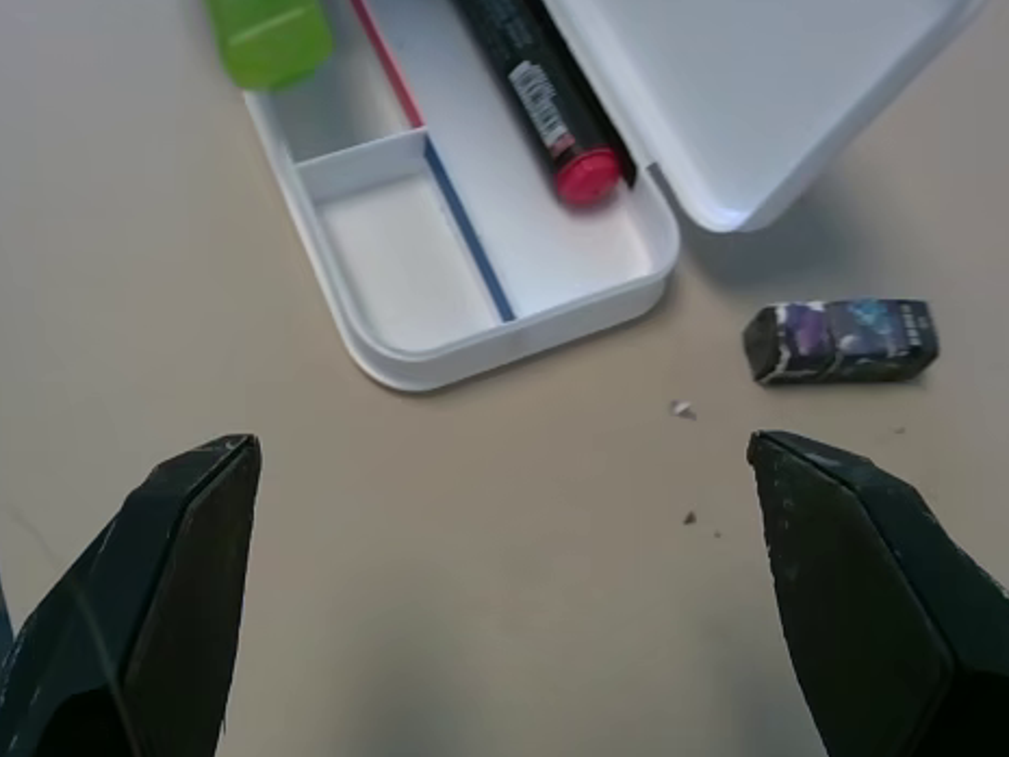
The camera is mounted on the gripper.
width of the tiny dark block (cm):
2
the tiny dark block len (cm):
5
